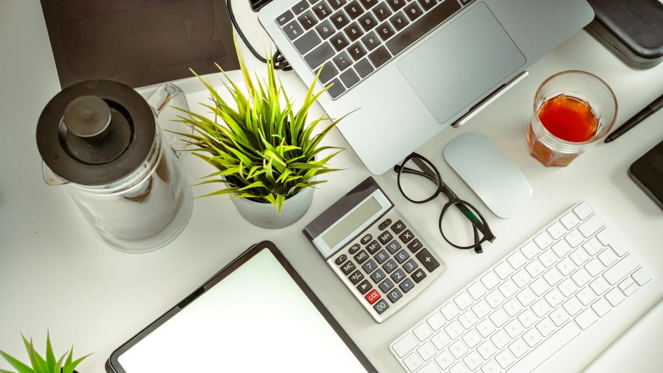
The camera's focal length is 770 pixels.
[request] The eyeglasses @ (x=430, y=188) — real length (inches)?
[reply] Physically, the eyeglasses @ (x=430, y=188) is about 5 inches in length.
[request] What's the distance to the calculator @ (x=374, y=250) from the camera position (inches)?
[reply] From the viewpoint of this photo, the calculator @ (x=374, y=250) is 32 inches away.
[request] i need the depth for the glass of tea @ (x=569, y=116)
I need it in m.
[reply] The camera is separated from the glass of tea @ (x=569, y=116) by 0.87 metres.
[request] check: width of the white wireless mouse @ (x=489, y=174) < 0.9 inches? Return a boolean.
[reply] false
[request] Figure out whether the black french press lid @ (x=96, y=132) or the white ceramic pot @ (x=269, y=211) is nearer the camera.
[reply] Comparing the white ceramic pot @ (x=269, y=211) and the black french press lid @ (x=96, y=132), the smaller distance from the camera belongs to the black french press lid.
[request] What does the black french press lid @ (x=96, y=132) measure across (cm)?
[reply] The estimated width of the black french press lid @ (x=96, y=132) is 10 centimetres.
